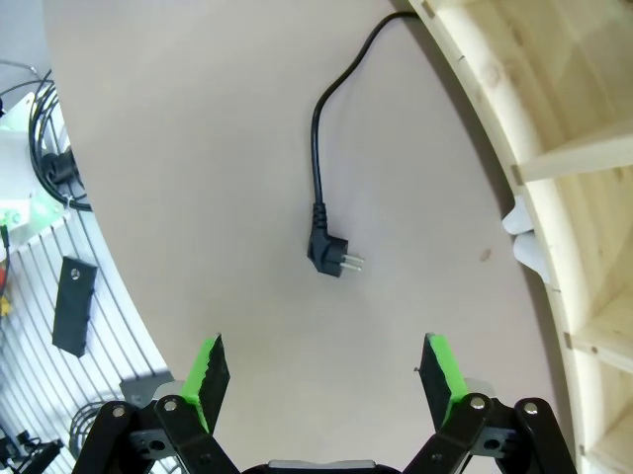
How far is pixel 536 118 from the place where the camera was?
290 millimetres

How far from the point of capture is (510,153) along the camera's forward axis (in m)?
0.29

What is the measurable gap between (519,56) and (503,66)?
0.094 ft

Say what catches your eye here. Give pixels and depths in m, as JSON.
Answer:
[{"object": "plug", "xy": [331, 253], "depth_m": 0.315}]

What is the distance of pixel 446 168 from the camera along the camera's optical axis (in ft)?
1.16

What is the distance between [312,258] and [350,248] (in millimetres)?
45

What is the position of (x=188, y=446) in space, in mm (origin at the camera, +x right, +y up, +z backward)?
(-32, -50, -76)

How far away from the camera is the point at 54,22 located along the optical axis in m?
0.30

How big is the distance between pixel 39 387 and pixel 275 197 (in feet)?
1.80

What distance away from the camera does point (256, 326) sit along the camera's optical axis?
34.4 cm

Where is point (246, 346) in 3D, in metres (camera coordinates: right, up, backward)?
(-0.070, -0.100, -0.344)

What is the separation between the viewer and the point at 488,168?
0.36 metres

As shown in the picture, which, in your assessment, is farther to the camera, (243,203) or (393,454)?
(393,454)

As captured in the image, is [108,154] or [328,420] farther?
[328,420]

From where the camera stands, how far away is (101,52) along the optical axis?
31.6 centimetres

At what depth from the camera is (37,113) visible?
0.41 meters

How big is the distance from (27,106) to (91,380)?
46.2 centimetres
